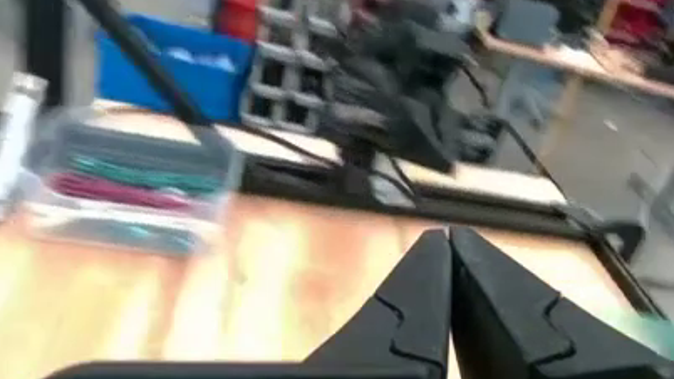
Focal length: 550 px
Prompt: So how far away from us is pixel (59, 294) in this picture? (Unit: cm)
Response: It's roughly 50.1cm from the lens.

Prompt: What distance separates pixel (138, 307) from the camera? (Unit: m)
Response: Estimated at 0.506m.

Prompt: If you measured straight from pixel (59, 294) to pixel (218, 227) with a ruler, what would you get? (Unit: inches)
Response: That's roughly 5.9in.

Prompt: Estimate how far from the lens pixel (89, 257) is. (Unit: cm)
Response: I'd estimate 54.5cm.

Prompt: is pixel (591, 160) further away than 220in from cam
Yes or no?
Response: No

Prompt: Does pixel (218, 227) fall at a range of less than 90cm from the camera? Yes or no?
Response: Yes

